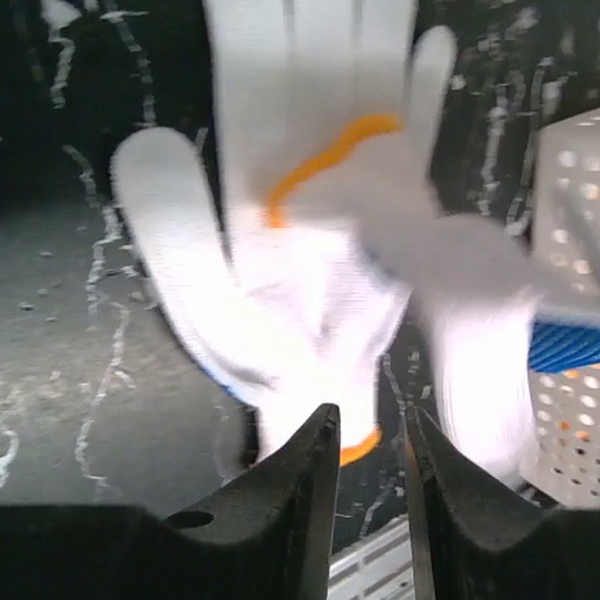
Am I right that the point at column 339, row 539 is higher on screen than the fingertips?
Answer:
no
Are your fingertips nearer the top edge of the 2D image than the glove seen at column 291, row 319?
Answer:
no
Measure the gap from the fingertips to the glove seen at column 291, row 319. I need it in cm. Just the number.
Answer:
9.5
